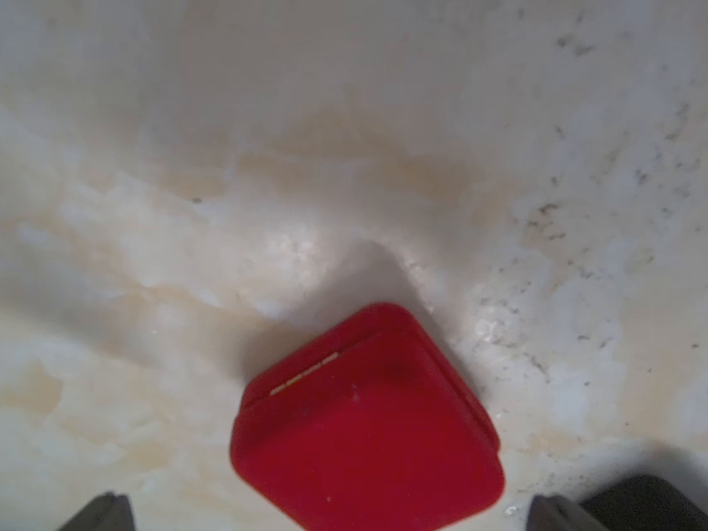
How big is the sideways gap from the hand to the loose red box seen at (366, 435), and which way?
Right: 1.2 centimeters

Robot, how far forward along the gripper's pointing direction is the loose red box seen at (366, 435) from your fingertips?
~0.9 centimeters

